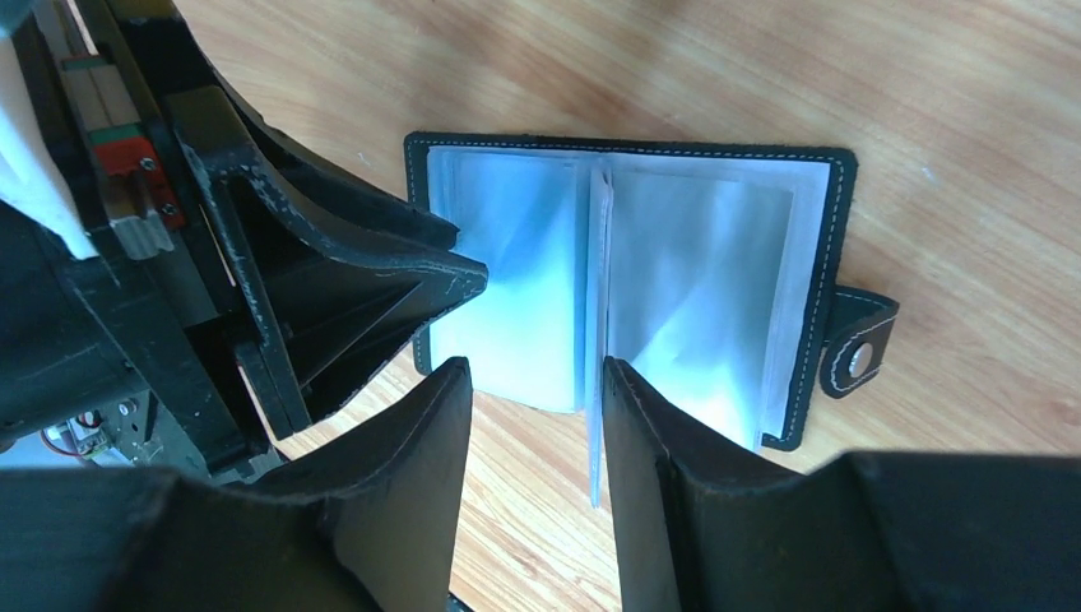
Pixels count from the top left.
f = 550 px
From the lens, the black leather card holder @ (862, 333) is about 5 inches away.
